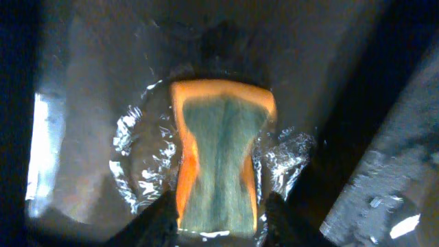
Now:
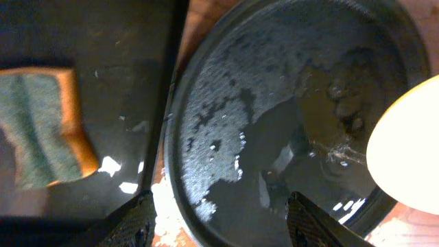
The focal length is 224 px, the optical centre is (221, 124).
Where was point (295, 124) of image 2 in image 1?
out of view
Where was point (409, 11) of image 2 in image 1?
out of view
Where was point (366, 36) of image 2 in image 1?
out of view
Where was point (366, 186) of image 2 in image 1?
out of view
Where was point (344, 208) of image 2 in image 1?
out of view
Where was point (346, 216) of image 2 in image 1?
out of view
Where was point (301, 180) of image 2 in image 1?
out of view
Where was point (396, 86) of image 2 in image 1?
out of view
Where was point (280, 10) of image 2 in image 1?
out of view
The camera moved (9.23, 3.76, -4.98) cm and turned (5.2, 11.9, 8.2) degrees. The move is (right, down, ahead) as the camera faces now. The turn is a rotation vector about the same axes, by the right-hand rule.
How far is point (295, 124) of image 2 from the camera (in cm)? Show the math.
Match in image 1: out of view, so can't triangulate
Depth ≈ 26.3 cm
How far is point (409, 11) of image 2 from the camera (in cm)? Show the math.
Match in image 1: out of view, so can't triangulate
Depth ≈ 28.4 cm
